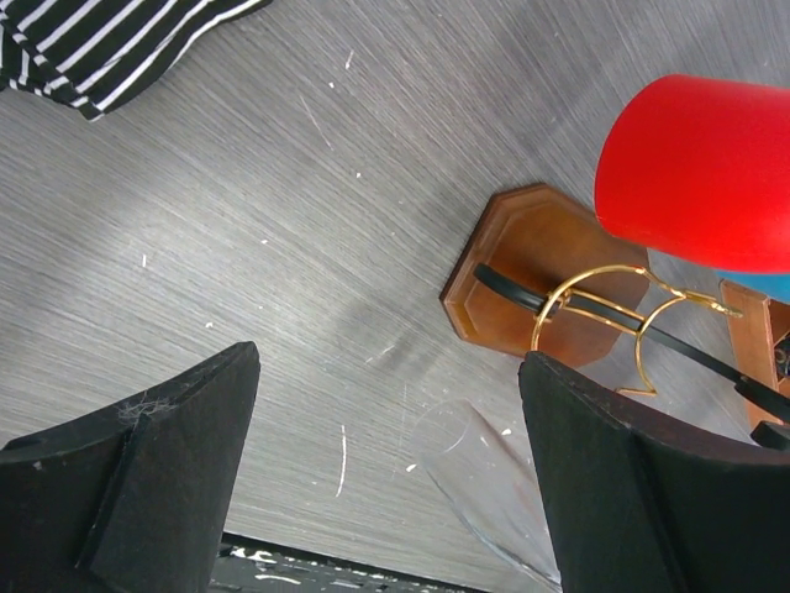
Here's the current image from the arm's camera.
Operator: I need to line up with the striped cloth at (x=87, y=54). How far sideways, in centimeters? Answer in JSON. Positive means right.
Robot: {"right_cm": -13.0}
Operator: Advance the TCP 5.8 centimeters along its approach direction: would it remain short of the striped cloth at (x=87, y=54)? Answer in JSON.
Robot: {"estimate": true}
